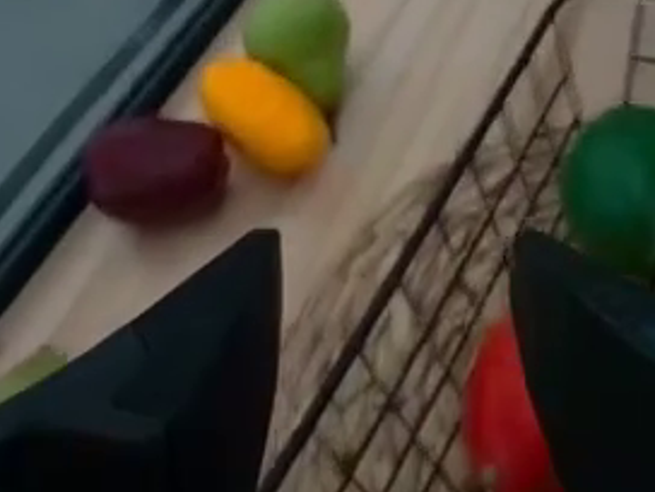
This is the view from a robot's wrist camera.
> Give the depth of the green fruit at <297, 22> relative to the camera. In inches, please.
~19.3 inches
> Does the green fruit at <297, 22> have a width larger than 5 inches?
no
